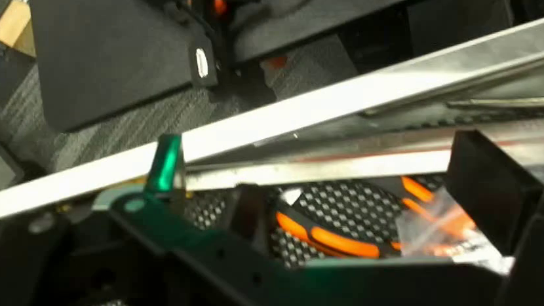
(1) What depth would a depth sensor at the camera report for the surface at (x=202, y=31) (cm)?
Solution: roughly 38.4 cm
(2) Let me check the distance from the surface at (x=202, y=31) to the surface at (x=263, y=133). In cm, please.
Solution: roughly 10.8 cm
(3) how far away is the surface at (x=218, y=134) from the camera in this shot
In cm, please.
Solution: roughly 35.0 cm
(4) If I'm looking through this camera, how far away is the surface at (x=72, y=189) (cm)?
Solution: roughly 37.1 cm
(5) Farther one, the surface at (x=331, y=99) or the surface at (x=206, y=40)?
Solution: the surface at (x=206, y=40)
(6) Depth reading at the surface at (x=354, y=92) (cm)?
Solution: roughly 32.4 cm
